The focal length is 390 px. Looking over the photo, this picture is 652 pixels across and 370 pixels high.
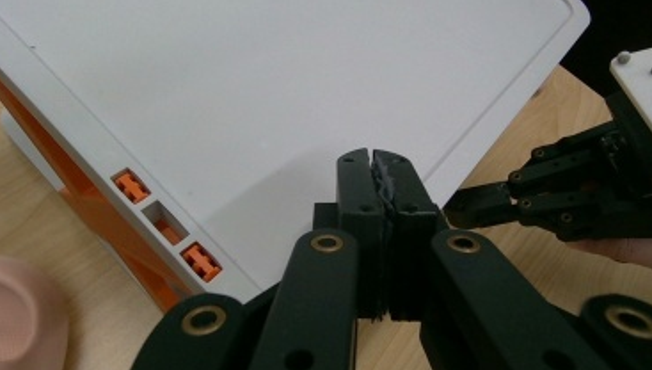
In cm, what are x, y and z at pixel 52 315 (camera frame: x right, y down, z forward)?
(-14.0, 6.7, 20.0)

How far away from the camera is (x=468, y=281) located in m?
0.062

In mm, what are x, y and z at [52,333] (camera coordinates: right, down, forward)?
(-138, 75, 197)

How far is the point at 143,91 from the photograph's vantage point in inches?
4.63

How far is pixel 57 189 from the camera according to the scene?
0.828ft

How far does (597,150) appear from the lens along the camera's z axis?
0.227 meters

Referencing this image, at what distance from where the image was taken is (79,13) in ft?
0.409

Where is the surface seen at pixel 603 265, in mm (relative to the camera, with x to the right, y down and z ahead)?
(249, 73, 341)

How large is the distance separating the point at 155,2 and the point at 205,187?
7.5 centimetres

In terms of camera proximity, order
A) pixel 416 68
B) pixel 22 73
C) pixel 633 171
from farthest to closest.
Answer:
1. pixel 633 171
2. pixel 416 68
3. pixel 22 73

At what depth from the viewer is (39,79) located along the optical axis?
4.27 inches

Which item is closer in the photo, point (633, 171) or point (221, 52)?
point (221, 52)

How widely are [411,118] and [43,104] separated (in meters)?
0.113

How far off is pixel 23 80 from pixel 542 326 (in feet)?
0.443

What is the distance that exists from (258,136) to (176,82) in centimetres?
3.1

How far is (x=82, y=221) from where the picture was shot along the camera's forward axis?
25.5 cm

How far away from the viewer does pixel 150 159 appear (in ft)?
0.356

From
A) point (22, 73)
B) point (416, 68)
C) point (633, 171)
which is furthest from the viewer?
point (633, 171)

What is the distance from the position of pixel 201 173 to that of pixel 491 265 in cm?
8.0

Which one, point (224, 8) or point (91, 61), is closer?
point (91, 61)

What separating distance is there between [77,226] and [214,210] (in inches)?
7.81

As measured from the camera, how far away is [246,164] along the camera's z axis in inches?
4.54

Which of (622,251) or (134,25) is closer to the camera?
(134,25)
